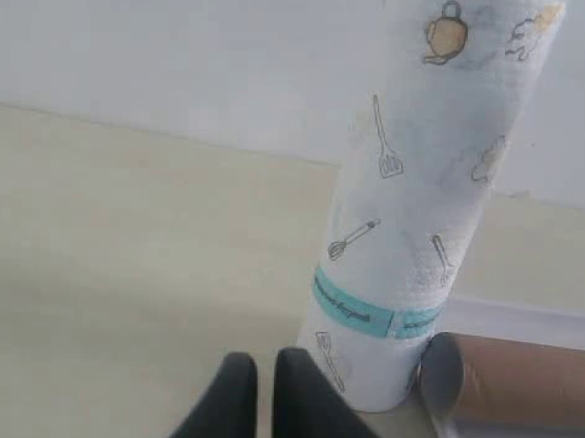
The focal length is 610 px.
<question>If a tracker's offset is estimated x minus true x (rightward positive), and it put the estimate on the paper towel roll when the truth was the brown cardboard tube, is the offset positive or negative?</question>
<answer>negative</answer>
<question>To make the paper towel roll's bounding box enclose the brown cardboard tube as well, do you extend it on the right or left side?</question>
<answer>right</answer>
